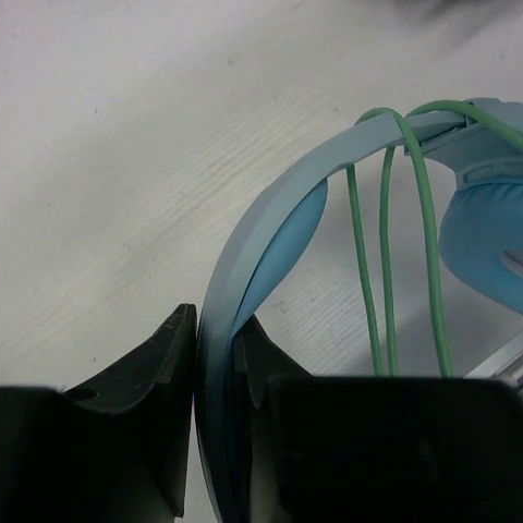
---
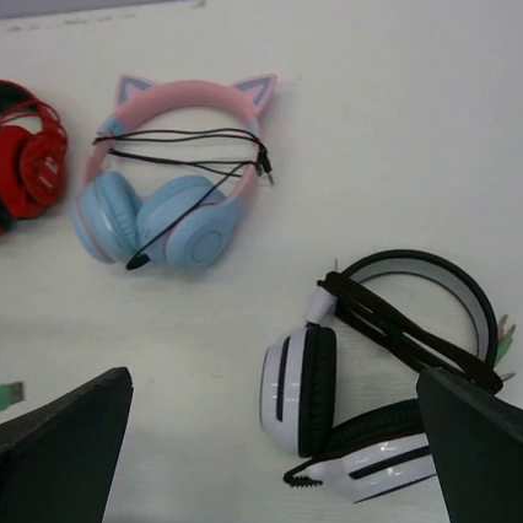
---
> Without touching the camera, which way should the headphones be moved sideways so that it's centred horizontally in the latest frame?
right
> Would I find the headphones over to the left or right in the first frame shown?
right
